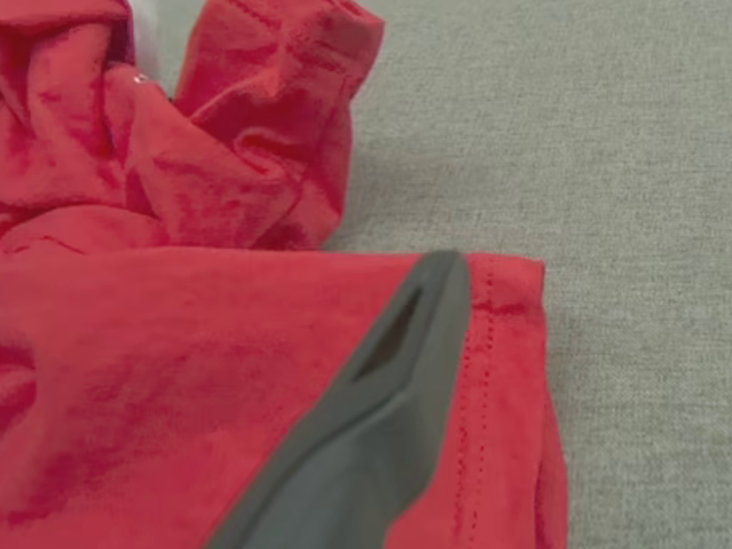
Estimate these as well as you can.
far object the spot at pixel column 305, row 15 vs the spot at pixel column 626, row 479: spot at pixel column 305, row 15
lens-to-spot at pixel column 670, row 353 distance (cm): 18
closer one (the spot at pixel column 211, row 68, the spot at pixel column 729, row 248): spot at pixel column 729, row 248
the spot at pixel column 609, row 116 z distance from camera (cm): 25
